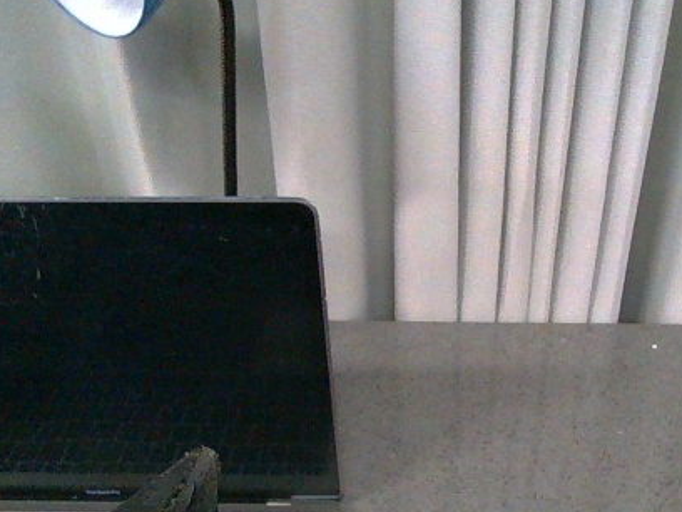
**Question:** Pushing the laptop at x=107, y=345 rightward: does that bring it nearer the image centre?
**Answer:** Yes.

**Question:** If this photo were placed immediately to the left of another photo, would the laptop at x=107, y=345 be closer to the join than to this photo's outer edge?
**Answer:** No.

